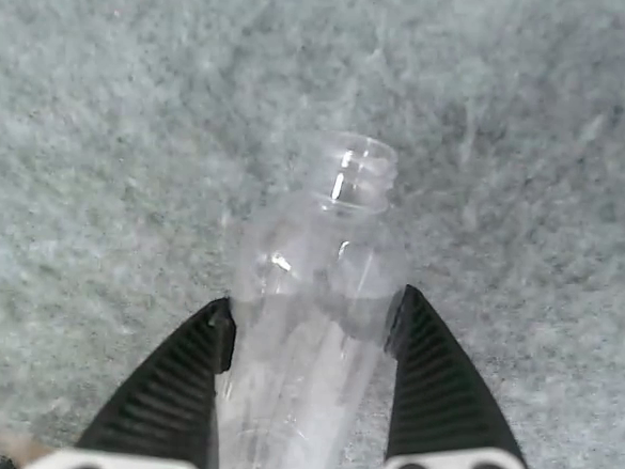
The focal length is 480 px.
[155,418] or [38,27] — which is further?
[38,27]

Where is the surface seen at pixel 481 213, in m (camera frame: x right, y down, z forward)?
(0.045, -0.006, 0.128)

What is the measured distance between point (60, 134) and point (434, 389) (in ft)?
0.385

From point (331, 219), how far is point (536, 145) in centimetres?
5.4

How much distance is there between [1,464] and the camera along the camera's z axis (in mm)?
208

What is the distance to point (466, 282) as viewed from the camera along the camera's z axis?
0.456ft

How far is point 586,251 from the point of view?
129 millimetres

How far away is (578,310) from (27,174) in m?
0.165

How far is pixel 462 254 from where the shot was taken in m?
0.135

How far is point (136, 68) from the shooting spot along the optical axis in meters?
0.124

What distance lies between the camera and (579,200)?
122 mm

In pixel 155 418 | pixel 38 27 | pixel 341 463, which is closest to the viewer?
pixel 155 418

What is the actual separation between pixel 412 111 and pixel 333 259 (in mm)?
43

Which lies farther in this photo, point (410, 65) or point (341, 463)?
point (341, 463)

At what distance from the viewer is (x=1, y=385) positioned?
19.0 cm

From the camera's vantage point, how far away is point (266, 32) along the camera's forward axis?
0.115 m

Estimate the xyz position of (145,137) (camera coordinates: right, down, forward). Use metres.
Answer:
(-0.045, -0.026, 0.132)

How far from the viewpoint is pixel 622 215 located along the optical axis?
4.82 inches

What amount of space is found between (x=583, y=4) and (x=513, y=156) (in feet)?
0.117

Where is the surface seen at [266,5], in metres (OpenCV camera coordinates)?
(-0.011, -0.053, 0.112)

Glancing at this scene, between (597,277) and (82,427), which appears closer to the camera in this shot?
(597,277)

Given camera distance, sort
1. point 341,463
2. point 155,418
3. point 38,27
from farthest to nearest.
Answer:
1. point 341,463
2. point 38,27
3. point 155,418

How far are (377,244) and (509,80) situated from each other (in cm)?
5.1
